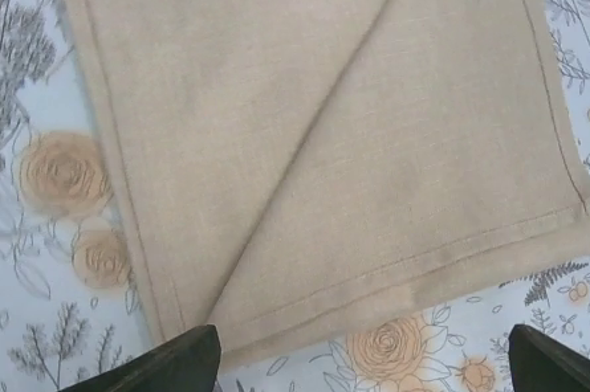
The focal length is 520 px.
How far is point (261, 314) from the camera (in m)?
0.25
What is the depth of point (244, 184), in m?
0.25
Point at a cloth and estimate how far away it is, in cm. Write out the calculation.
Location: (334, 129)
Opposite edges: (107, 165), (551, 48)
Size in the image = √((551 - 107)² + (165 - 48)²) = 459 px
Actual size ≈ 25.1 cm
Distance from the camera = focal length × actual size / size in the image = 520 × 25.1 / 459 = 28.4 cm
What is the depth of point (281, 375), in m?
0.26
